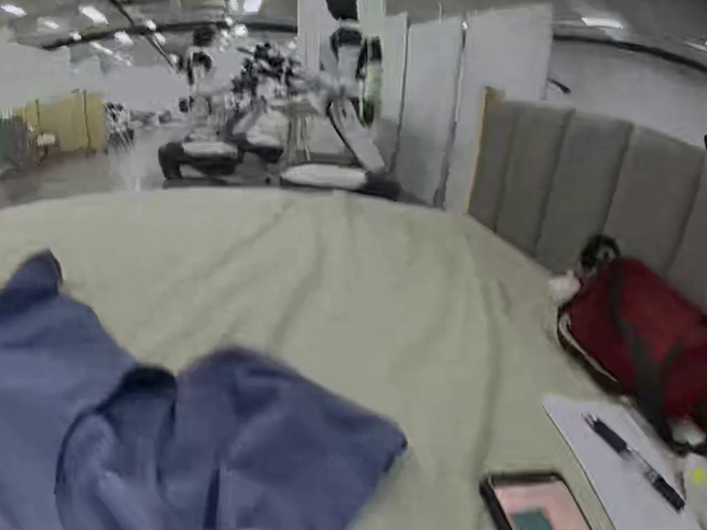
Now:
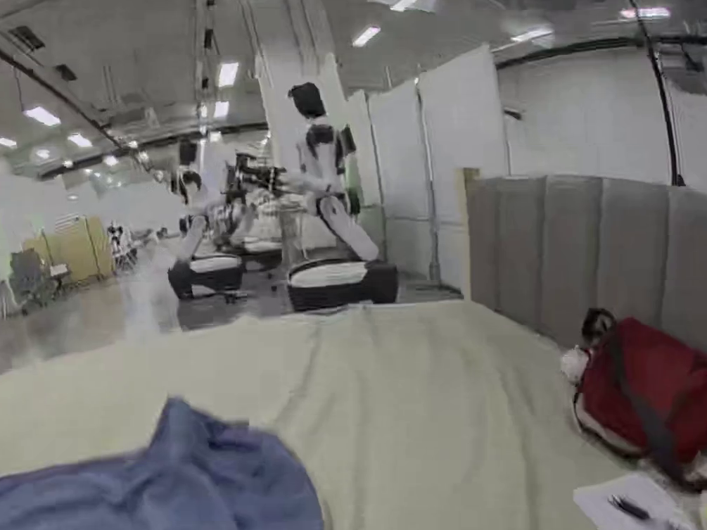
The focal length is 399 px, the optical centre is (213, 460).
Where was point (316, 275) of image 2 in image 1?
[312, 172]
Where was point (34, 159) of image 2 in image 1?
[41, 29]
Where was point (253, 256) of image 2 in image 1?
[253, 149]
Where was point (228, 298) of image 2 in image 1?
[217, 182]
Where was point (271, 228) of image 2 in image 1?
[278, 125]
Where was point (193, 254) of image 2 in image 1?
[188, 136]
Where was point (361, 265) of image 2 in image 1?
[363, 172]
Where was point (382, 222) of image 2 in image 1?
[395, 139]
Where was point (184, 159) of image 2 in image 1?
[198, 40]
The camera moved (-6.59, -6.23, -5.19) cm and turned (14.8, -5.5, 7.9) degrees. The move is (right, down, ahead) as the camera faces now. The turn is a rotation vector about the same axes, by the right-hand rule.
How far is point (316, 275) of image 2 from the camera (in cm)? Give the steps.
Same point in image 1: (312, 172)
Lens distortion: too large to triangulate
Depth: about 222.6 cm
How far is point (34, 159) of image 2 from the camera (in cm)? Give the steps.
Same point in image 1: (41, 29)
Lens distortion: too large to triangulate
Depth: about 578.1 cm
